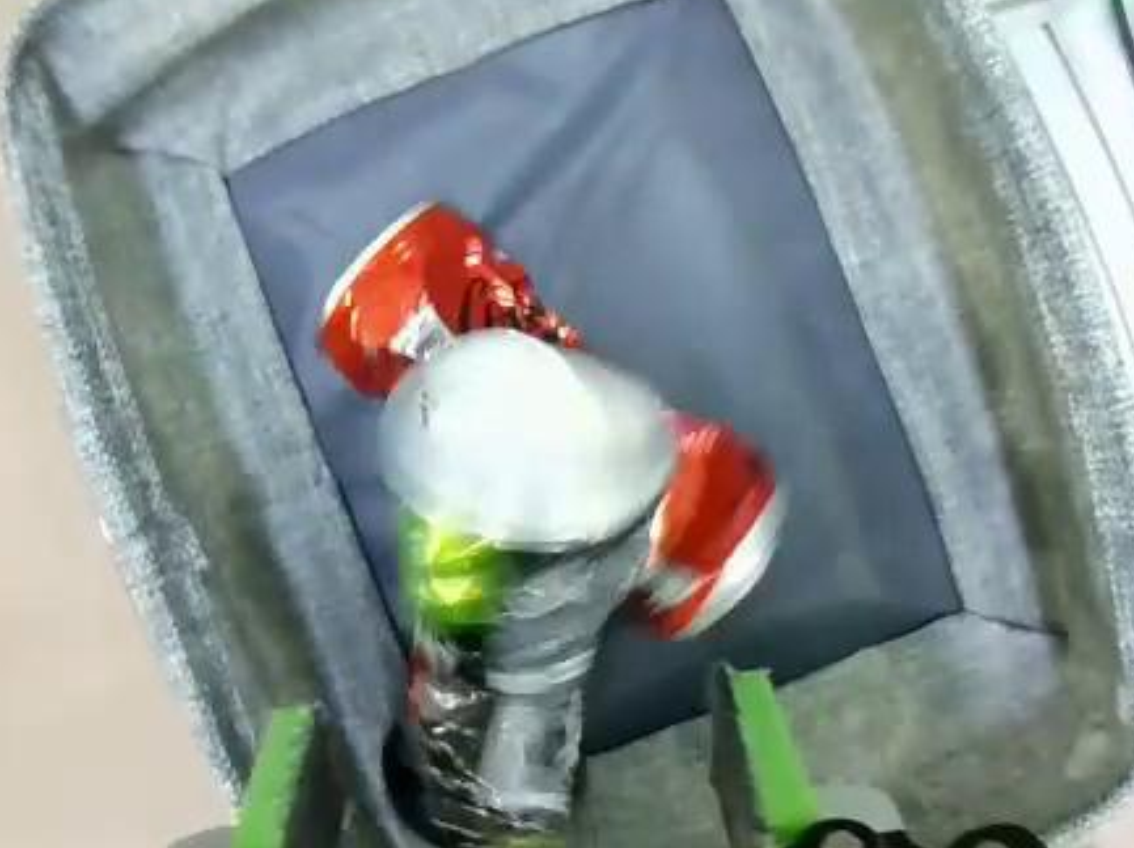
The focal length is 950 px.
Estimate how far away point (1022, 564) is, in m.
0.25
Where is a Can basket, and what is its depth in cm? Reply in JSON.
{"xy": [140, 524], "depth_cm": 20.9}
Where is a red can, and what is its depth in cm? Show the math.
Position in the image: (430, 294)
Opposite edges: (372, 396), (509, 259)
Apparent size = sqrt((509 - 372)^2 + (396 - 259)^2) = 194 px
Physical size ≈ 4.9 cm
Depth = focal length * physical size / apparent size = 950 * 4.9 / 194 = 24.0 cm
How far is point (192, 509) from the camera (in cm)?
23.5
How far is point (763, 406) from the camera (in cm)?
26.2
